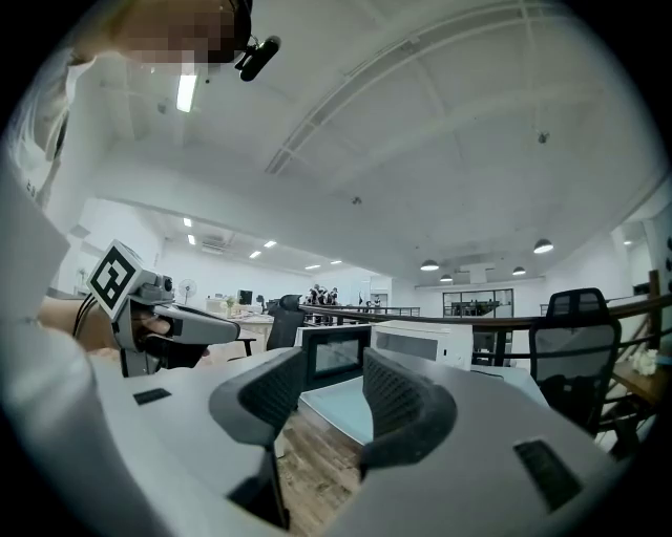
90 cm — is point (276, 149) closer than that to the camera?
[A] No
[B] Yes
[A] No

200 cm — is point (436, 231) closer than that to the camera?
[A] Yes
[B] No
[B] No

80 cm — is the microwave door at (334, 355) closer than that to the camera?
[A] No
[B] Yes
[B] Yes

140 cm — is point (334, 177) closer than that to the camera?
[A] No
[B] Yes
[A] No

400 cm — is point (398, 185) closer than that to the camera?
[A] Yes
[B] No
[A] Yes

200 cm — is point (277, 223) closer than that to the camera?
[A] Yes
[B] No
[B] No

